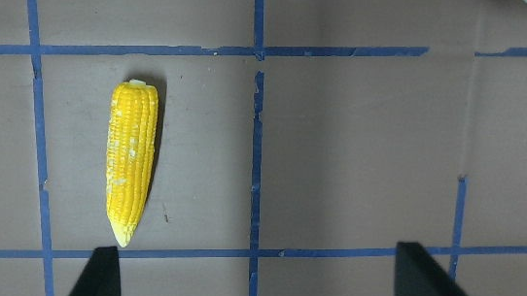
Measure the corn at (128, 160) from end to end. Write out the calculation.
Real size ≈ 18.4 cm
Endpoints: (121, 246), (136, 80)
Size in the image = √((136 - 121)² + (246 - 80)²) = 167 px
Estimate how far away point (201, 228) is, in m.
0.524
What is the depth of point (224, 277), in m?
0.536
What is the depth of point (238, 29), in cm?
48.0
